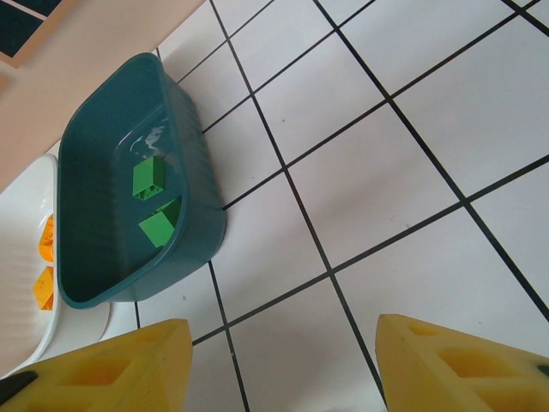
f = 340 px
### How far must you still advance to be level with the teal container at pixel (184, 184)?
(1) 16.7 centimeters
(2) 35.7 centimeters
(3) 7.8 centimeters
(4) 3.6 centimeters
(1) 16.7 centimeters

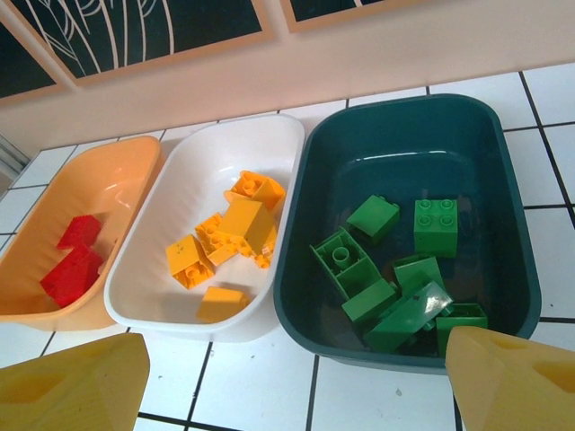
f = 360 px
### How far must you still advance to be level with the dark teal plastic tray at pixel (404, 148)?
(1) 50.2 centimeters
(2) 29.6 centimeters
(2) 29.6 centimeters

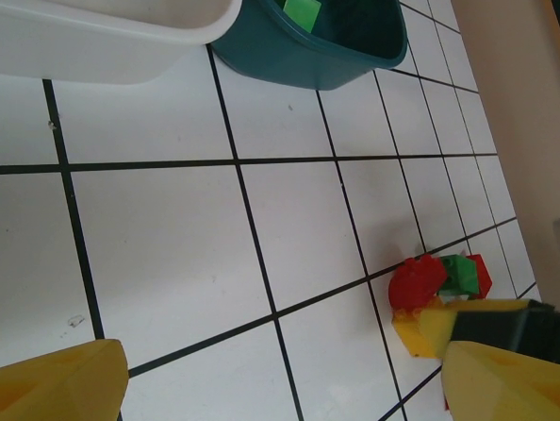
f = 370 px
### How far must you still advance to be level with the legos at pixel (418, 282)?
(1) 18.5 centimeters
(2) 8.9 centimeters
(1) 18.5 centimeters

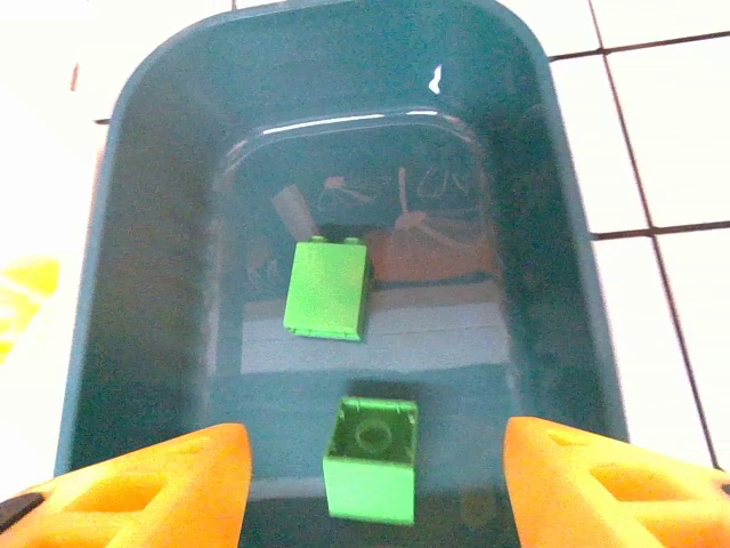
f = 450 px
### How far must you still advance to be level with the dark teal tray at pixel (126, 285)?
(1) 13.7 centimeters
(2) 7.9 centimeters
(2) 7.9 centimeters

